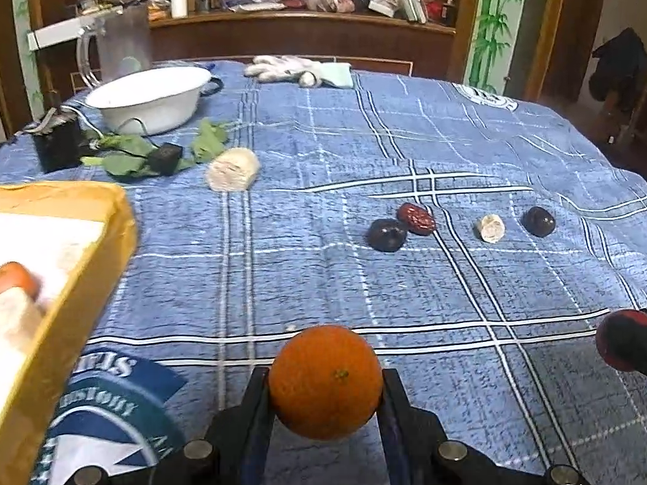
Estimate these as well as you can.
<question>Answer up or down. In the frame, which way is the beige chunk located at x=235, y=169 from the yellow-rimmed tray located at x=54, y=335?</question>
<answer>Up</answer>
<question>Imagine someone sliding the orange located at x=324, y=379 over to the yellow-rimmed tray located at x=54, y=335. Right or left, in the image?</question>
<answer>Left</answer>
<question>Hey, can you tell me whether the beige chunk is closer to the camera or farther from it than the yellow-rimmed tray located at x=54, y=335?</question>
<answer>Farther</answer>
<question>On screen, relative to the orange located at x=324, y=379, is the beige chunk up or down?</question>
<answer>Up</answer>
